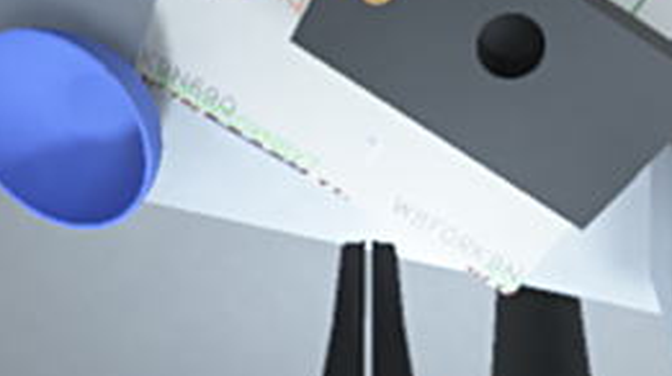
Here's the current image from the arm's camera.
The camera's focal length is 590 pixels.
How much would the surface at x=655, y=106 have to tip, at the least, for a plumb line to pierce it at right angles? Around 0°
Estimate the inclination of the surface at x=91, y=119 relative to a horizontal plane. Around 0°
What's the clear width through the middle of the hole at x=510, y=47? Around 3 cm
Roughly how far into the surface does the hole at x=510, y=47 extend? Around 4 cm
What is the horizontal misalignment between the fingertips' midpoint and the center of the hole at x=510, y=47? Around 3 cm
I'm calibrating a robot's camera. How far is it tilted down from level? Around 57°
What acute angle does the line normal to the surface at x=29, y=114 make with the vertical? Around 48°
